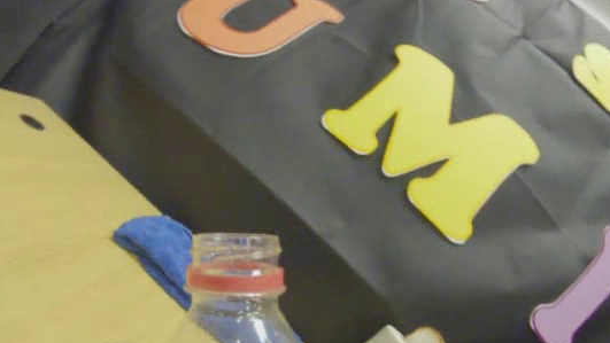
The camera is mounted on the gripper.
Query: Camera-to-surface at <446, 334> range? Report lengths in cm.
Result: Its depth is about 60.7cm.
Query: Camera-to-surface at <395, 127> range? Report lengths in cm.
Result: Its depth is about 72.4cm.
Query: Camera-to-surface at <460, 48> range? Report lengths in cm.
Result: Its depth is about 78.7cm.
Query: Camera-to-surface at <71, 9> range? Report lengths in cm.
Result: Its depth is about 80.3cm.
